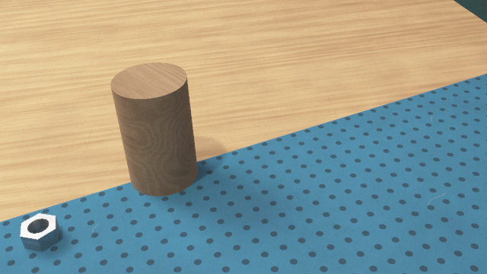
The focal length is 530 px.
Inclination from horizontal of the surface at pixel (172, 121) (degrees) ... 90
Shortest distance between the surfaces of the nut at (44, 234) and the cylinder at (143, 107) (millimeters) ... 52
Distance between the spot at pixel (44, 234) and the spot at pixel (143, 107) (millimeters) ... 91
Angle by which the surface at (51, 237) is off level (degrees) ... 89
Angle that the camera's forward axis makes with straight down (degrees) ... 55
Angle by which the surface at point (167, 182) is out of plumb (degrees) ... 0
